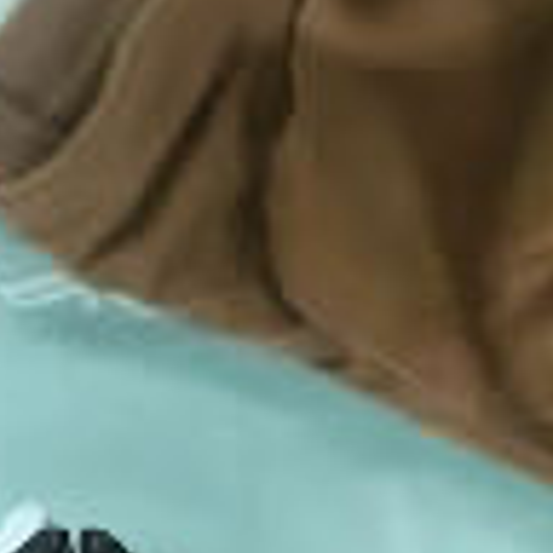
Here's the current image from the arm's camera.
Distance (the spot at pixel (515, 256), the spot at pixel (480, 118)) (cm): 4.2
real distance the spot at pixel (77, 486) to the spot at pixel (244, 452) (cm): 5.1
deeper of the spot at pixel (77, 486) and the spot at pixel (515, 256): spot at pixel (515, 256)
